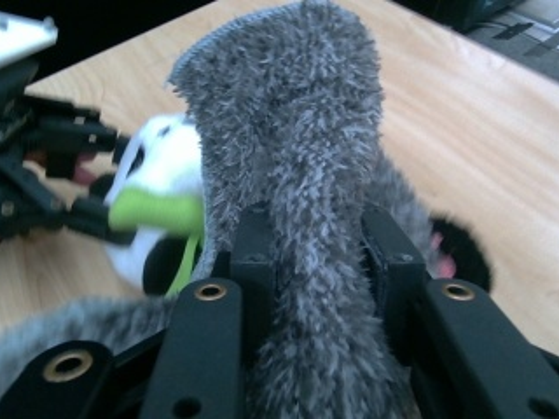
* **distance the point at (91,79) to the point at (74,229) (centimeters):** 29
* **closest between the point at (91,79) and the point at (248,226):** point at (248,226)
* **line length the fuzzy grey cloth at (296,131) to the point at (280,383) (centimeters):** 6
